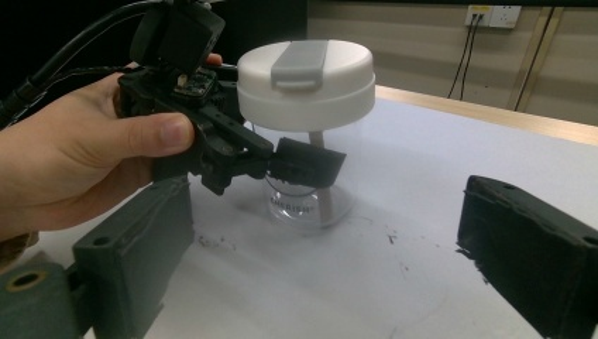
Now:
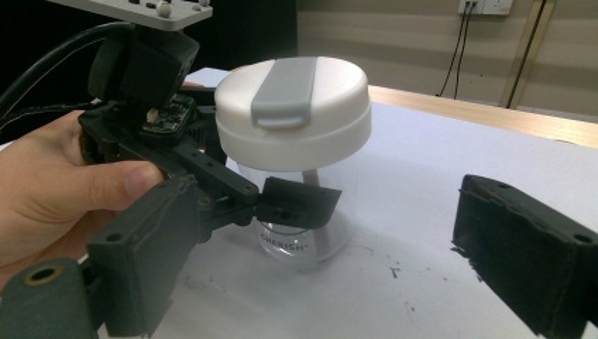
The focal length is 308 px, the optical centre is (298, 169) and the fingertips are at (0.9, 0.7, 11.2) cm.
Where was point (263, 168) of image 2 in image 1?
[277, 128]
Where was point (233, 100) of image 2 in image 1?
[254, 68]
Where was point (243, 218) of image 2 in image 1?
[259, 169]
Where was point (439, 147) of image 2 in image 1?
[441, 138]
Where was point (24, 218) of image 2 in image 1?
[70, 159]
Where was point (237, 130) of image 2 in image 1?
[257, 93]
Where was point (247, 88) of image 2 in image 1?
[267, 59]
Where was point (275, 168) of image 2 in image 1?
[287, 128]
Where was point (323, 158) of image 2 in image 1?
[330, 120]
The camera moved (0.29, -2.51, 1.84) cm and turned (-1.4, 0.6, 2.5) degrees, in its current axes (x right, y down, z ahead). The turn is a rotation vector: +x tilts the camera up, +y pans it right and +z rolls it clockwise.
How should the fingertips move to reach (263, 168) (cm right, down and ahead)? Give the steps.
Same point in image 1: (277, 128)
Lens distortion: small
Without the rotation = (277, 128) rotated by (1.4, -0.6, -2.5) degrees = (272, 121)
Parallax in y = 121 - 168 = -47 px
Pixels from centre = 121 - 169 = -48 px
Depth = (focal length * move down - pixels from centre * move ahead) / parallax = (308 * (-2.51) - (-48) * 1.84) / (-47) = (-773.08 - (-88.32)) / (-47) = -684.76 / (-47) = 14.6 cm
Right of the camera = (x - centre x) * depth / focal length = (263 - 298) * 14.6 / 308 = -1.7 cm
Down from the camera = (y - centre y) * depth / focal length = (168 - 169) * 14.6 / 308 = 0.0 cm
From the fingertips = (right, down, depth) - fingertips = (-1.7, 0.0, 14.6) - (0.9, 0.7, 11.2) = (-2.6, -0.7, 3.4) cm
Is that point where the fingertips would close? no
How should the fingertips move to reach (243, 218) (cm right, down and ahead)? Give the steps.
Same point in image 1: (259, 169)
Lens distortion: small
Without the rotation = (259, 169) rotated by (1.4, -0.6, -2.5) degrees = (256, 163)
Parallax in y = 163 - 218 = -55 px
Pixels from centre = 163 - 169 = -6 px
Depth = (focal length * move down - pixels from centre * move ahead) / parallax = (308 * (-2.51) - (-6) * 1.84) / (-55) = (-773.08 - (-11.04)) / (-55) = -762.04 / (-55) = 13.9 cm
Right of the camera = (x - centre x) * depth / focal length = (243 - 298) * 13.9 / 308 = -2.5 cm
Down from the camera = (y - centre y) * depth / focal length = (218 - 169) * 13.9 / 308 = 2.2 cm
From the fingertips = (right, down, depth) - fingertips = (-2.5, 2.2, 13.9) - (0.9, 0.7, 11.2) = (-3.4, 1.5, 2.7) cm
Is that point where the fingertips would close? no
